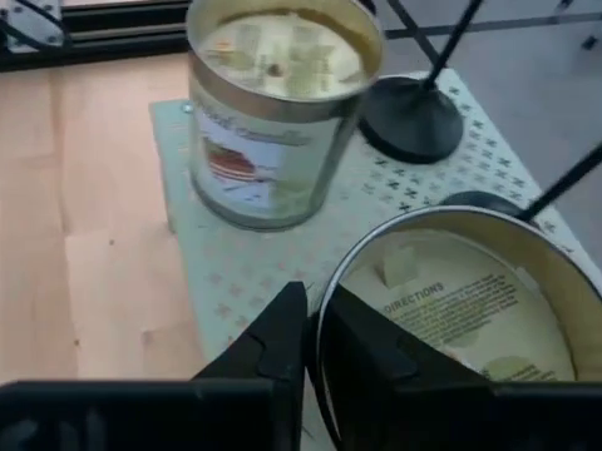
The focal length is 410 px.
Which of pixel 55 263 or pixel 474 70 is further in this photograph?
pixel 474 70

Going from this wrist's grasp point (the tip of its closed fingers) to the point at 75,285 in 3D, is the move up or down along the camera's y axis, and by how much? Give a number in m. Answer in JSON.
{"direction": "down", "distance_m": 0.026}

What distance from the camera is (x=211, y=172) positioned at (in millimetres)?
175

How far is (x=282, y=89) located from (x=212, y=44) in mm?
32

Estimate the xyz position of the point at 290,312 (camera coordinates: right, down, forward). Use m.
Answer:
(-0.002, 0.018, 0.085)

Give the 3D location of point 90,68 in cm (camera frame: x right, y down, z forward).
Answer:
(-22.0, -16.5, 40.9)

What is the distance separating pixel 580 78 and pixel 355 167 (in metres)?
2.357

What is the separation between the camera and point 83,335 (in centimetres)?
28.1

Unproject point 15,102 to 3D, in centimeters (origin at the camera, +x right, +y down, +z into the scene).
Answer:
(-27.6, -12.0, 37.1)

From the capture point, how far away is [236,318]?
0.573 ft

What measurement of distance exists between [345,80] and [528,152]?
1.859 metres

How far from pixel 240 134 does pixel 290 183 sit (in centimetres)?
3.2

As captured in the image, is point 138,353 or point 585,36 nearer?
point 138,353

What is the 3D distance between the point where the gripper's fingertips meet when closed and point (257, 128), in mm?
63

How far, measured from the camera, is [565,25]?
7.488 ft

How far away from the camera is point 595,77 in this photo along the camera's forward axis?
2.083 meters

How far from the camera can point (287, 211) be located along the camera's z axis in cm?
18.4

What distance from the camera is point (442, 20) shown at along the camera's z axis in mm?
2114

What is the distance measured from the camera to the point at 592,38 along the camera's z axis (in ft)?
7.354

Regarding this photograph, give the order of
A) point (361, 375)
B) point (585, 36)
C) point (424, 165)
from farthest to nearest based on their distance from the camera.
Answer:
1. point (585, 36)
2. point (424, 165)
3. point (361, 375)

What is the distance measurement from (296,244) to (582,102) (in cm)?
227.0

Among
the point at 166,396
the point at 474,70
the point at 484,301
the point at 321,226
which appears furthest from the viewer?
the point at 474,70

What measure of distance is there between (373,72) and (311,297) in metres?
0.098

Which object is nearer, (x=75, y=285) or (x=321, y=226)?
(x=321, y=226)

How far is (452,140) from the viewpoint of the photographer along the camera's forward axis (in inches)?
9.83

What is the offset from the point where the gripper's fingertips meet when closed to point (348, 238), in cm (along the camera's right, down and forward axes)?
(2.1, -1.3, 9.7)

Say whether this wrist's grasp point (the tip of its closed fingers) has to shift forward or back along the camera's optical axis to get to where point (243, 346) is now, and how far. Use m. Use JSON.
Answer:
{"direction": "back", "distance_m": 0.041}
